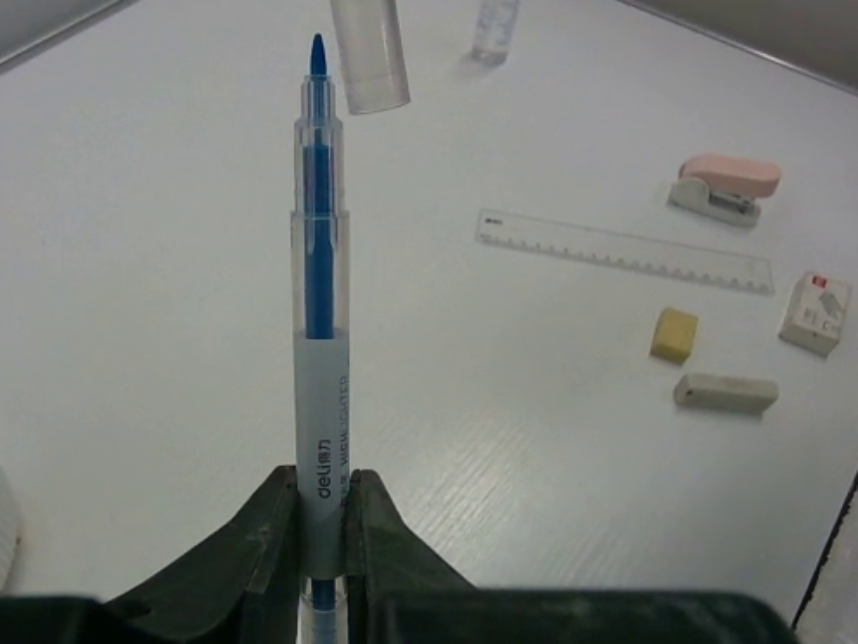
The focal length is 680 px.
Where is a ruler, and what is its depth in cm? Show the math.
Position in the image: (606, 248)
Edge pixels: (479, 226), (770, 278)
Apparent size = √((770 − 479)² + (278 − 226)²) = 296 px
Real size ≈ 20.7 cm
Distance = focal length × real size ÷ apparent size = 680 × 20.7 ÷ 296 = 47.6 cm
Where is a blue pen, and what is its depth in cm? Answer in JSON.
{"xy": [320, 222], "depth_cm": 11.2}
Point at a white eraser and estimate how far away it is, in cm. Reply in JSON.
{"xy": [813, 321], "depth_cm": 43.2}
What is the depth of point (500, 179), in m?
0.518
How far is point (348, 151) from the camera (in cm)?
53.0
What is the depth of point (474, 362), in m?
0.425
